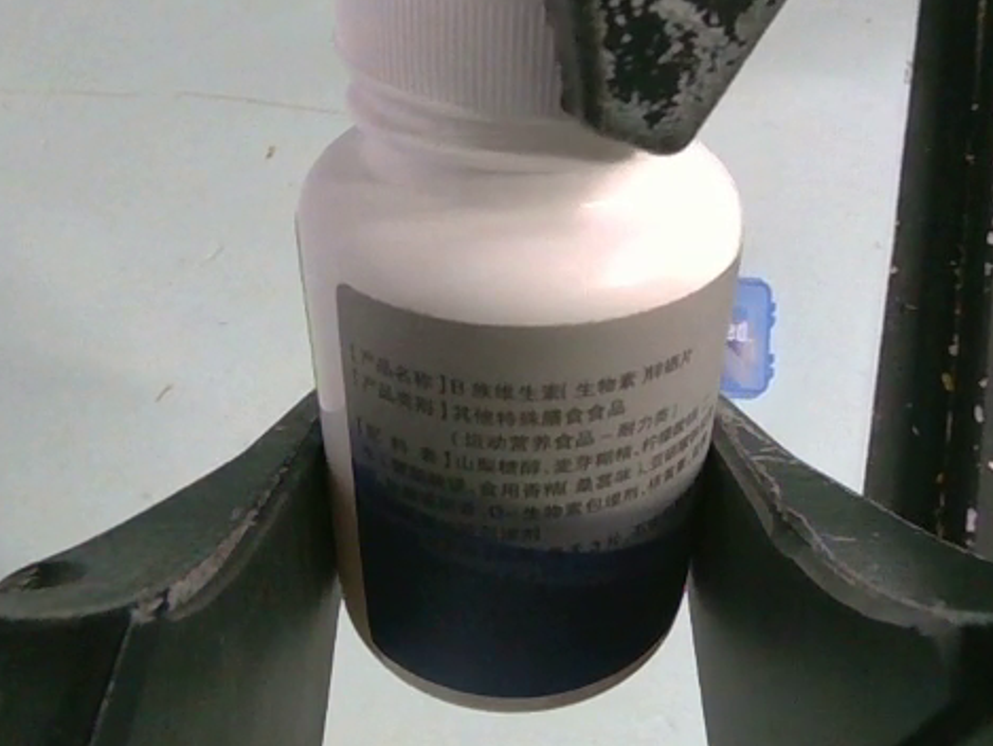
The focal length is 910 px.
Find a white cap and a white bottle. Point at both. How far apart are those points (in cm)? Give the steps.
White cap: pixel (445, 34), depth ≈ 7.9 cm
White bottle: pixel (519, 251), depth ≈ 8.5 cm
Offset in the image plane ≈ 1.9 cm
Depth offset = 8.5 - 7.9 = 0.6 cm
Total distance = √(offset in the image plane² + depth offset²) = √(1.9² + 0.6²) = 2.0 cm
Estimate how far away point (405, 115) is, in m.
0.085
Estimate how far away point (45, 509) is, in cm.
30.7
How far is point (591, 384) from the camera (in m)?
0.090
